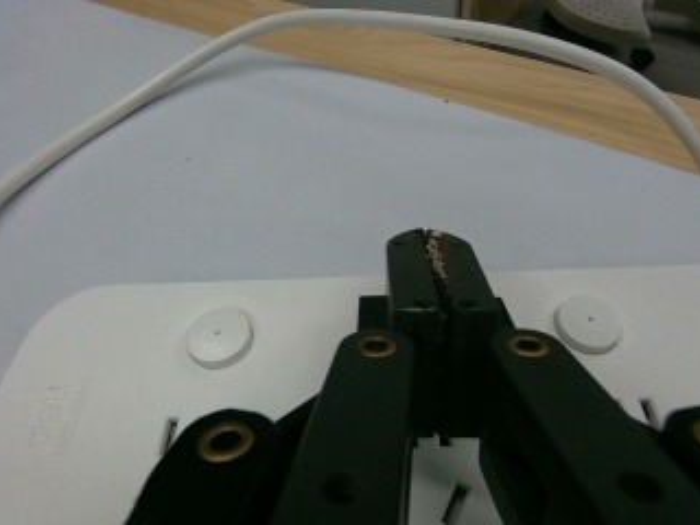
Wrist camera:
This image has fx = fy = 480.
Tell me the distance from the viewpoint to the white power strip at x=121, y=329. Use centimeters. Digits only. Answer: 10.8
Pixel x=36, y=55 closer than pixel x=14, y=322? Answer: No.
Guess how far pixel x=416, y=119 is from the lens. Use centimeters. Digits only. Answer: 20.8
